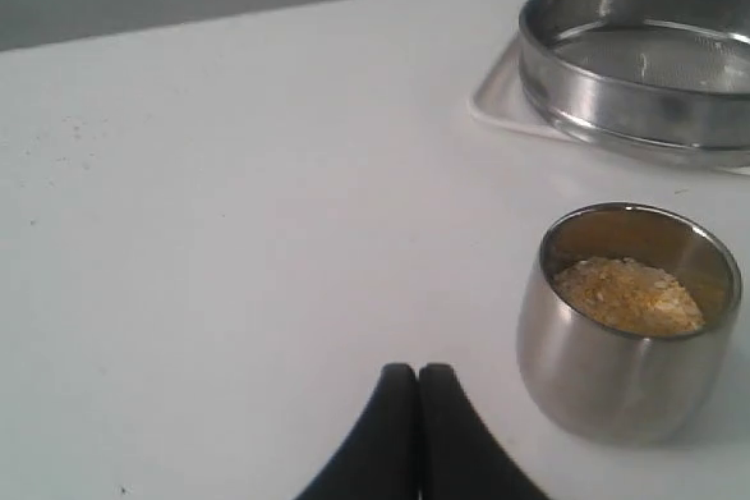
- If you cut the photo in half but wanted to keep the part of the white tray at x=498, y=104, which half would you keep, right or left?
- right
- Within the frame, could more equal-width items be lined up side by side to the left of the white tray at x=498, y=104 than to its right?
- yes
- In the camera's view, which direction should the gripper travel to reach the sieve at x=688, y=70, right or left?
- right
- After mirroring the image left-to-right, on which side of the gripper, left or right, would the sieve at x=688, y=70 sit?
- left
